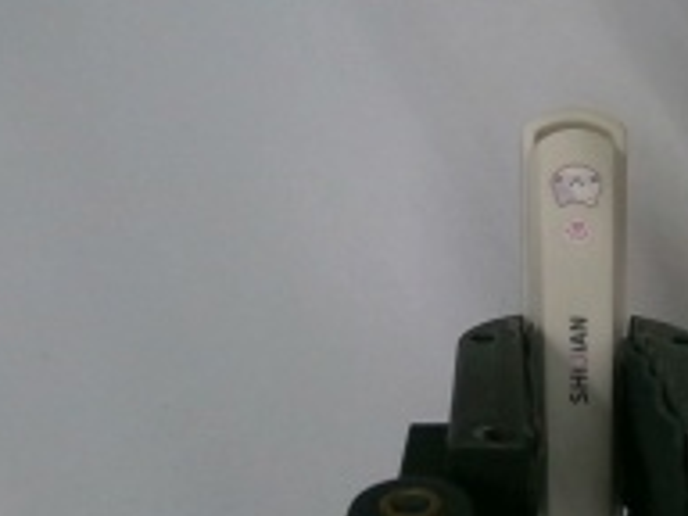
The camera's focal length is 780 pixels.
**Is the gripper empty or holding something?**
Holding something

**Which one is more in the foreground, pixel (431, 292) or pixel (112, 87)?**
Pixel (431, 292)

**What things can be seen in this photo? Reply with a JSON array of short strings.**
["slim cream object with a printed design", "dark gripper jaws", "plain pale grey surface"]

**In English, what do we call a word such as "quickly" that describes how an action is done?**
It is called an adverb.

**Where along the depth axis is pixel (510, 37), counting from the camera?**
16.3 cm

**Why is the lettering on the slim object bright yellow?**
The lettering isn't bright yellow; it is mostly dark.

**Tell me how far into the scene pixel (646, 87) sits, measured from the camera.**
14.9 cm

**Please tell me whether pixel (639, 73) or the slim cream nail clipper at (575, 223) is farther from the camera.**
Pixel (639, 73)

